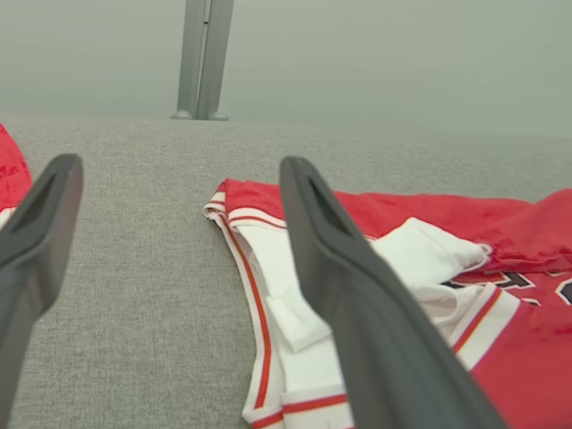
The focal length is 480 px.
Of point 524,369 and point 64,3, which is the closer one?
point 524,369

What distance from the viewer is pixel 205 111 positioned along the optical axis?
0.827m

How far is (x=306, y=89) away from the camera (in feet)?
2.824

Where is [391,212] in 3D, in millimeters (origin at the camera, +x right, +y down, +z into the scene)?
(70, -3, 358)

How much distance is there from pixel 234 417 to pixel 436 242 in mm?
153

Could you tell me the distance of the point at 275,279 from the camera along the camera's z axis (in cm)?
27.8

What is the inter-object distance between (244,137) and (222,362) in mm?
264

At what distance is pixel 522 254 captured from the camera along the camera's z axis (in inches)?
13.91

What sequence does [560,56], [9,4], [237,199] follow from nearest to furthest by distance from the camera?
[237,199] < [9,4] < [560,56]

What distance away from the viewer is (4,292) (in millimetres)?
66

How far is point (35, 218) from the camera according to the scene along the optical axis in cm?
8.1

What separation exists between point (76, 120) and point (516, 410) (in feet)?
1.321

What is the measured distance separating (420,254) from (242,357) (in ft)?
0.382

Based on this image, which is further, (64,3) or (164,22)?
(164,22)

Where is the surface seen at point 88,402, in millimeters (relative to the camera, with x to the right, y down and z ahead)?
(-91, 89, 221)

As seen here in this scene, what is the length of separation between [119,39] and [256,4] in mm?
229

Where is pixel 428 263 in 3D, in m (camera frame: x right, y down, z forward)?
(0.077, 0.026, 0.299)

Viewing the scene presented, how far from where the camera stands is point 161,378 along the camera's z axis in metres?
0.240

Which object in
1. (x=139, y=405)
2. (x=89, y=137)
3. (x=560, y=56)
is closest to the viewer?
(x=139, y=405)

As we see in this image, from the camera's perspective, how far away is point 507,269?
0.352 meters

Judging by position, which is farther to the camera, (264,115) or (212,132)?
(264,115)

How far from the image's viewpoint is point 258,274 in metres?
0.291
